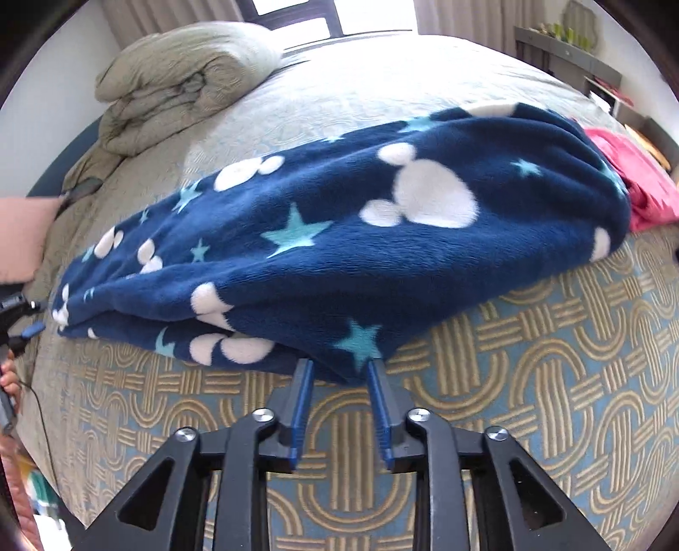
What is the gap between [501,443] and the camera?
0.060 meters

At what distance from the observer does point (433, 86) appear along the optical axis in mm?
316

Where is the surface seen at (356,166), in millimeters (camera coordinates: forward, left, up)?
(170, -11, 91)

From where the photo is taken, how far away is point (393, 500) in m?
0.105

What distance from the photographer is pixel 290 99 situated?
404mm

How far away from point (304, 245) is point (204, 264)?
0.083 m

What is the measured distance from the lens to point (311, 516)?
107 millimetres

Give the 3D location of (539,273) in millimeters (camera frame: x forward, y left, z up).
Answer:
(129, -124, 14)

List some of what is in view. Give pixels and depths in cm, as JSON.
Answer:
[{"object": "pants", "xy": [339, 220], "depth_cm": 16.6}]

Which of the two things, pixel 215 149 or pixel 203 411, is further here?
pixel 215 149

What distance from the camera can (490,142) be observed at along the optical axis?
0.155 meters

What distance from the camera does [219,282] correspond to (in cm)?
14.0

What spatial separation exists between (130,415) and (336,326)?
206mm

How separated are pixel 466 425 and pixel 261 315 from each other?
128 millimetres

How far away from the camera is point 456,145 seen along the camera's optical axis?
0.523 ft

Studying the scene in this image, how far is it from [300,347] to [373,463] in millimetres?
74

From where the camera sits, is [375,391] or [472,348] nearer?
[375,391]

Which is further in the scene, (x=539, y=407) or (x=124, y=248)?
(x=124, y=248)
